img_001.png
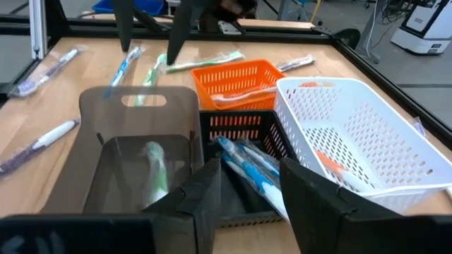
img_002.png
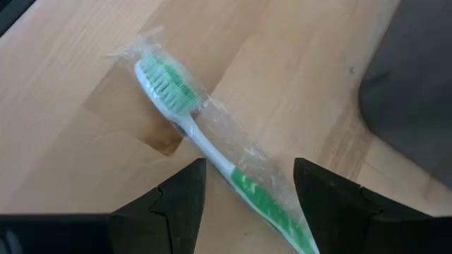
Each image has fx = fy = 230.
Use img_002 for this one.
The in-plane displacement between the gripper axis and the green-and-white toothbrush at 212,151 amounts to 0.7 inches left and 0.3 inches up.
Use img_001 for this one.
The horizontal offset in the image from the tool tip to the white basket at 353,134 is 7.5 inches right.
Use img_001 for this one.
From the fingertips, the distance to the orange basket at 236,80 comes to 13.4 inches.
